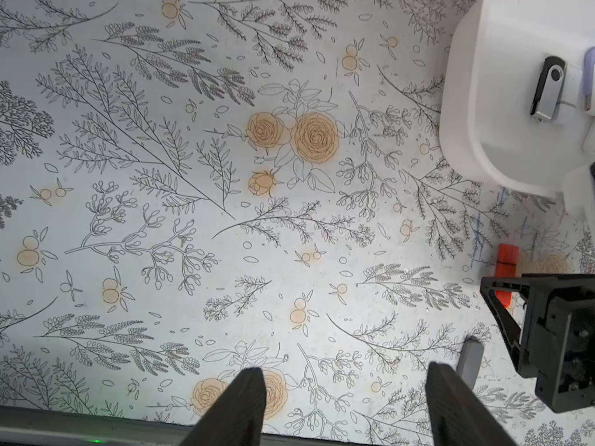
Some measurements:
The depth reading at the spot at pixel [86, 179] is 0.234m.
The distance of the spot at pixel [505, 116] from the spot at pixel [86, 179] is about 0.350m.
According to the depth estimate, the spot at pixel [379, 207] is 0.250m from the camera.
